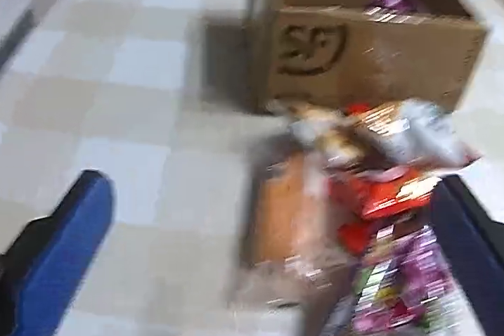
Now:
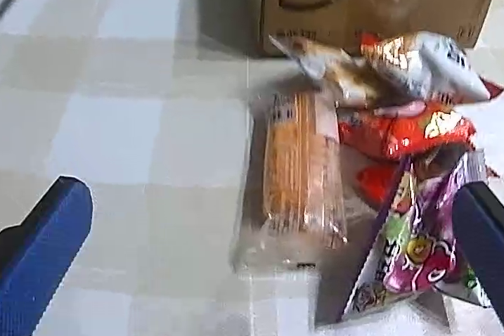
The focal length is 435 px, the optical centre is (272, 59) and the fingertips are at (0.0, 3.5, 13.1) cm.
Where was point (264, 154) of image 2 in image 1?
[257, 207]
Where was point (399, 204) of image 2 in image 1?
[374, 256]
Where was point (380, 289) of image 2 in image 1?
[352, 329]
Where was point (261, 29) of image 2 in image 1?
[261, 87]
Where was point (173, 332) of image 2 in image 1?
out of view
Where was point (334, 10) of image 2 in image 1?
[329, 76]
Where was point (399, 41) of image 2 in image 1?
[385, 110]
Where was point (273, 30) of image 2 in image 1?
[272, 92]
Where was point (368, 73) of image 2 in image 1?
[355, 138]
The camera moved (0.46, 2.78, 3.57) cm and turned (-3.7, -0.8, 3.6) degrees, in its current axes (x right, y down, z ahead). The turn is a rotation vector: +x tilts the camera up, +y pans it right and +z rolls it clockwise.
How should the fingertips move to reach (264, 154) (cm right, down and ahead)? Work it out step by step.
Match in image 1: (257, 207)
Lens distortion: too large to triangulate
Estimated depth ≈ 31.1 cm
Right of the camera = (x − centre x) × depth / focal length = (264 − 272) × 31.1 / 435 = -0.6 cm
Down from the camera = (y − centre y) × depth / focal length = (154 − 59) × 31.1 / 435 = 6.8 cm
Offset = (right, down, depth) − fingertips = (-0.6, 6.8, 31.1) − (0.0, 3.5, 13.1) = (-0.6, 3.3, 18.0) cm
Between the fingers? no
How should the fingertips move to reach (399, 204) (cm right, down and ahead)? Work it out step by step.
Match in image 1: (374, 256)
Lens distortion: too large to triangulate
Estimated depth ≈ 22.8 cm
Right of the camera ≈ 7.2 cm
Down from the camera ≈ 8.2 cm
Offset = (right, down, depth) − fingertips = (7.2, 8.2, 22.8) − (0.0, 3.5, 13.1) = (7.2, 4.7, 9.7) cm
Between the fingers? no
